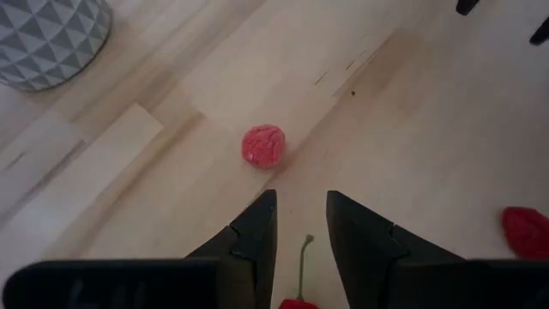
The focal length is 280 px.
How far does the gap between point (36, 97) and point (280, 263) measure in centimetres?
27.5

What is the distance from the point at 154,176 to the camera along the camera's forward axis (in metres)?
0.20

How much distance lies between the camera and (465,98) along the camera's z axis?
177mm

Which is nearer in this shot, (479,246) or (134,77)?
(479,246)

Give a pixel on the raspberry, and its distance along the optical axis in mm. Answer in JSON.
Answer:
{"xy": [263, 147], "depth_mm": 170}

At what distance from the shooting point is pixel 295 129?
19.2 centimetres

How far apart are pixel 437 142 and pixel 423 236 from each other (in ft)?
0.19

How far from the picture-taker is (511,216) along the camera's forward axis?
142mm

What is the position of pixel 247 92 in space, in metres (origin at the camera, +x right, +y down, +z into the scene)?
(-0.022, -0.049, 0.212)

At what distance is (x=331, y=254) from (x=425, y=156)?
3.23 inches

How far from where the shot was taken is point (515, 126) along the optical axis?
0.16 metres

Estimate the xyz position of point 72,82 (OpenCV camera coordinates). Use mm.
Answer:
(-190, -69, 257)

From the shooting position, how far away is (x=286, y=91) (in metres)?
0.20

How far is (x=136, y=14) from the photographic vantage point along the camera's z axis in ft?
0.91

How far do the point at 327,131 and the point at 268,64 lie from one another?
0.07 m

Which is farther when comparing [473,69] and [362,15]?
[362,15]

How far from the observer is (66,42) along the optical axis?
0.808ft

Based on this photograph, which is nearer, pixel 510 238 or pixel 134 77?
pixel 510 238
